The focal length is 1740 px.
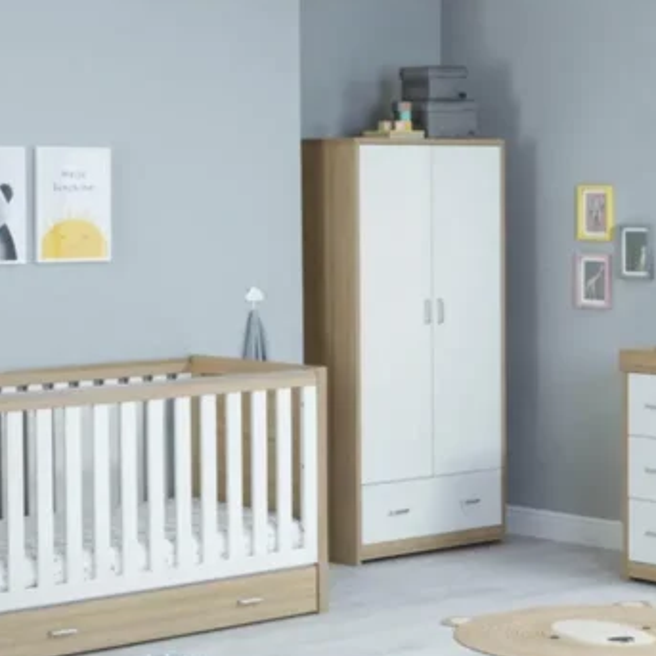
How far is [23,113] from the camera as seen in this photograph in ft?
16.1

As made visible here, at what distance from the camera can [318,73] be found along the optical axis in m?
5.99

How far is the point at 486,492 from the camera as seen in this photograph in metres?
5.97

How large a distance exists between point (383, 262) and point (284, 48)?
0.76 metres

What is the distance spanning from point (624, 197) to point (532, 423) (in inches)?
35.9

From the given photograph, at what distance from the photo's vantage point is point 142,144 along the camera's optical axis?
5.18m

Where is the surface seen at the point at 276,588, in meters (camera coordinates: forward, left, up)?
(4.78, 0.14, -0.72)

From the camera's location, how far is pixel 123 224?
5.15 meters

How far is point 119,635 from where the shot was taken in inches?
174

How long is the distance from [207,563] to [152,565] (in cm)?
18

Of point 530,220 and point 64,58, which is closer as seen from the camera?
point 64,58

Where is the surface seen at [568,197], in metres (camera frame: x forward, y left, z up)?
(5.98, -0.83, 0.45)

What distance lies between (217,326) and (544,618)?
4.58 feet

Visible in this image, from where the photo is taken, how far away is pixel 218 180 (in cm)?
537

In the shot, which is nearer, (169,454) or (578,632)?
(578,632)

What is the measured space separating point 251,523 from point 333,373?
1012mm

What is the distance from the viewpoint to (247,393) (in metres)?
5.16

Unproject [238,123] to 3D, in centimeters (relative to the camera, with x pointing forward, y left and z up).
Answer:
(541, 28, 63)

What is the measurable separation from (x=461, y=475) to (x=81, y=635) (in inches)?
75.3

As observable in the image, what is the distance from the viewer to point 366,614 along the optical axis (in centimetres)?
486

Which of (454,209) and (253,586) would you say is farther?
(454,209)
